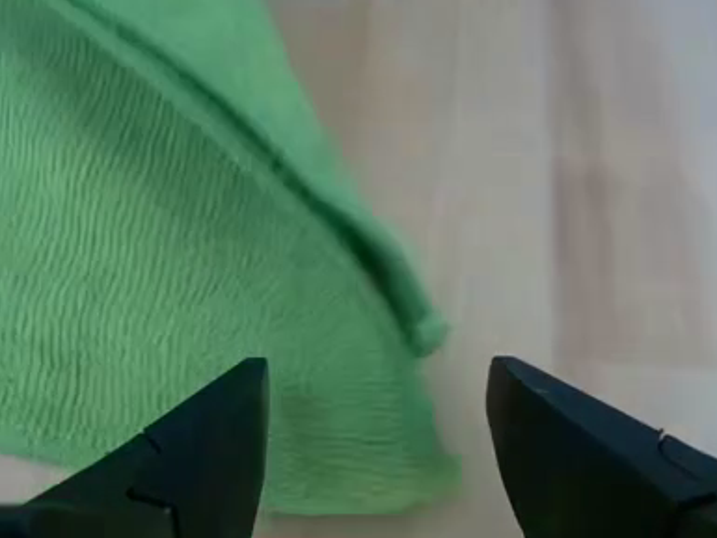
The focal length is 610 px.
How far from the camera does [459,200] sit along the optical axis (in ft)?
0.458

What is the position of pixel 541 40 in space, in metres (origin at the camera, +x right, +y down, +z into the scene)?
(0.046, -0.058, 0.158)

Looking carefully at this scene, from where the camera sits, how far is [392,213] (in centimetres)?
13.7

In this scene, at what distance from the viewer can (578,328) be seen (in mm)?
130

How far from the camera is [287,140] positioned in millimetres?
139

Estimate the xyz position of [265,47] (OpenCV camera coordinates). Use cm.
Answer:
(-2.3, -5.5, 15.0)

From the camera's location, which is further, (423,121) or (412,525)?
(423,121)

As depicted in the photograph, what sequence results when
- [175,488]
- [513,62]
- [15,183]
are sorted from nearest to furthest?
[175,488] → [15,183] → [513,62]

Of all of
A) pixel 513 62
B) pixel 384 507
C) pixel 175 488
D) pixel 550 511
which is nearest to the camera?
pixel 175 488

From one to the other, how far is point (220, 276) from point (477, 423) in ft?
0.202

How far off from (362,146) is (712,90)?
0.292ft

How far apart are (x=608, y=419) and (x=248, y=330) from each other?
71mm

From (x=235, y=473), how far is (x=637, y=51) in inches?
5.71

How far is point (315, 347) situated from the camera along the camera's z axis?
0.124m

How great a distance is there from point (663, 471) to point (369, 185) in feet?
0.290

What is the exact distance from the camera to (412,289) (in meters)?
0.128

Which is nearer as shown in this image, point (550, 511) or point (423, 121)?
point (550, 511)

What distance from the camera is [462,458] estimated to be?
0.118m

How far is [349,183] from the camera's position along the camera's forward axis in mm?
139

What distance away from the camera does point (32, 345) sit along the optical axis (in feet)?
0.395

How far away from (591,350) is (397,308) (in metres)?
0.041

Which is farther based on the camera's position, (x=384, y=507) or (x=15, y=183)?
(x=15, y=183)

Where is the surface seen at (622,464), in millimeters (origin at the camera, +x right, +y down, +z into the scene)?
(29, 22, 69)
